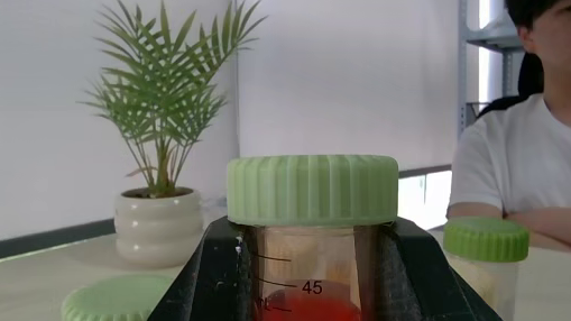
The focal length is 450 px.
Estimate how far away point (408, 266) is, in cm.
7.0
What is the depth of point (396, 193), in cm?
8.2
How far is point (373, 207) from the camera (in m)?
0.076
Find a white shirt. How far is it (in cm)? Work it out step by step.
Position in the image: (522, 161)
Opposite edges: (536, 95), (536, 208)
Span in pixels = 208 − 95 = 113 px
Actual span ≈ 22.0 cm
Depth = focal length × actual span / span in pixels = 450 × 22.0 / 113 = 87.6 cm
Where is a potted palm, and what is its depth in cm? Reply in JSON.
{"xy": [157, 92], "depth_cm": 45.7}
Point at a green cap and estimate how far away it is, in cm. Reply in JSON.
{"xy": [287, 189], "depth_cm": 7.5}
